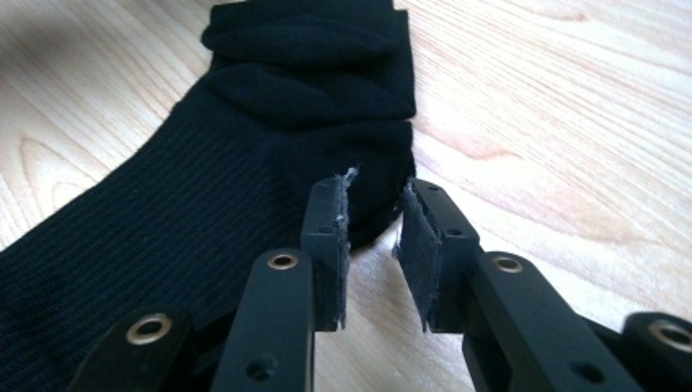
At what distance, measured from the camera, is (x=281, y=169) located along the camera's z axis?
4.67 inches

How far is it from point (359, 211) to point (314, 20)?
9.4cm

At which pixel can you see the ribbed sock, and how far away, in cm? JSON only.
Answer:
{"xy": [245, 164], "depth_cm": 12.1}

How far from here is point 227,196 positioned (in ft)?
0.373

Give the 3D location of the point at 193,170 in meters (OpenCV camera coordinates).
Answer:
(-0.052, -0.009, 0.121)

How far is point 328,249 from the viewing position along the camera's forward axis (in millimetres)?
74

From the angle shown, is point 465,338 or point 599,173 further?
point 599,173

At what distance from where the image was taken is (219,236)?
105mm

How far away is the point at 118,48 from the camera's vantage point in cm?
17.1

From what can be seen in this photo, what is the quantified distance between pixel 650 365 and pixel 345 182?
71mm

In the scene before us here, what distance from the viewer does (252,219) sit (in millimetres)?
108

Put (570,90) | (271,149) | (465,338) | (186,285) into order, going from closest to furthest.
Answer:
(465,338), (186,285), (271,149), (570,90)

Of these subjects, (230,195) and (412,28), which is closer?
(230,195)

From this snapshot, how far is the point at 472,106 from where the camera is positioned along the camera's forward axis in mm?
149

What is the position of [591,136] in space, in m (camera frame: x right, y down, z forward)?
(0.098, -0.024, 0.141)

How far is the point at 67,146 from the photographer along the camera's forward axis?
0.144m

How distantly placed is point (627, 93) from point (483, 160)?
0.075 metres

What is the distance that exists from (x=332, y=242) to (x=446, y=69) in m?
0.119
